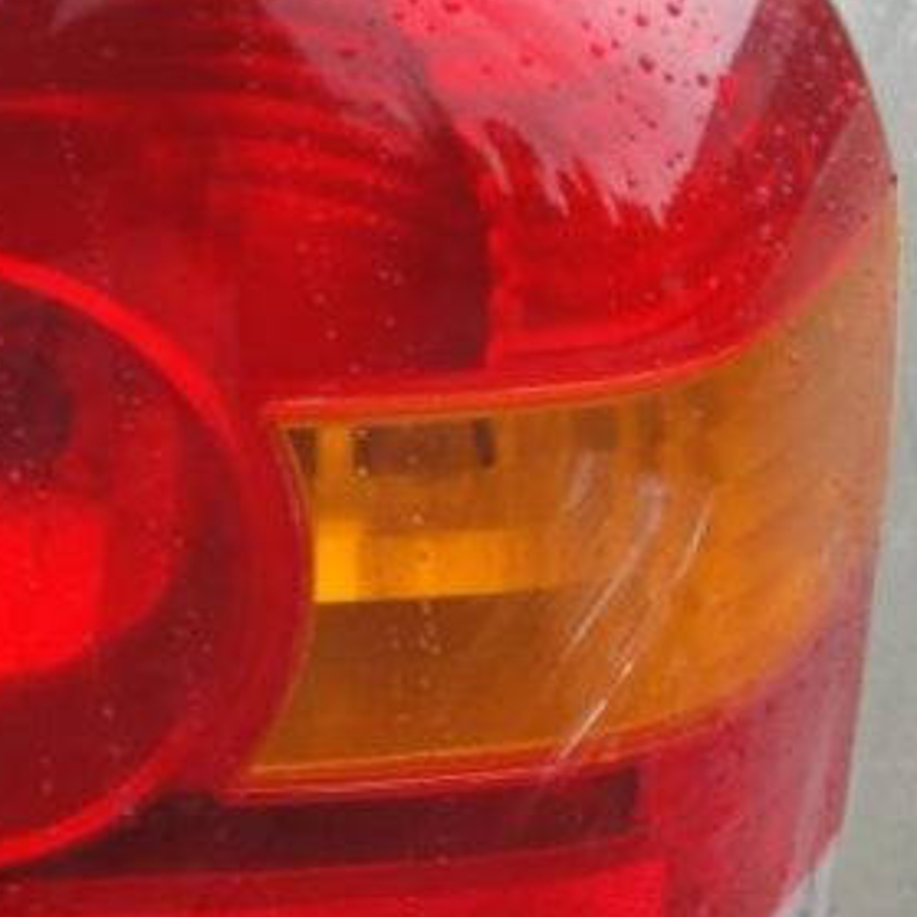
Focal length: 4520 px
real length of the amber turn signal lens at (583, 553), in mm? 134 mm.
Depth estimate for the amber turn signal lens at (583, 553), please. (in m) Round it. 0.81 m.
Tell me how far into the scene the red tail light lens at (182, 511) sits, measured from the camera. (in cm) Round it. 80 cm.
